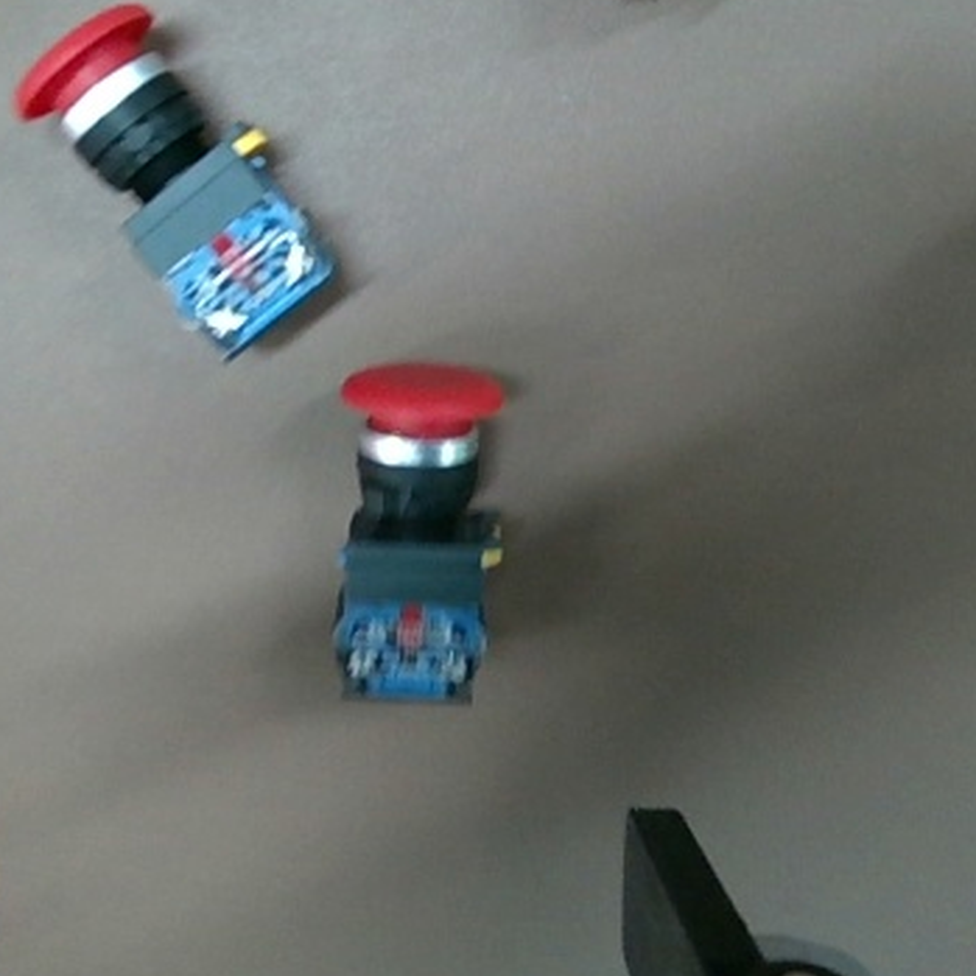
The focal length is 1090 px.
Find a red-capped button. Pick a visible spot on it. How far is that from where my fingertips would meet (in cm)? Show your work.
Where the fingertips would meet: at (307, 830), depth ≈ 16.4 cm
Red-capped button: at (102, 43), depth ≈ 23.4 cm
Forward = object depth - fingertip depth = 23.4 - 16.4 = 7.0 cm
Right of the fingertips ≈ -4.9 cm
Down from the fingertips ≈ -14.4 cm
Distance = sqrt(forward^2 + right^2 + down^2) = sqrt(7.0^2 + (-4.9)^2 + (-14.4)^2) = 16.7 cm
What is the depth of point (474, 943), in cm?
30.1
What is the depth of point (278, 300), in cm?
24.7
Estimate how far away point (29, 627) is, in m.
0.288
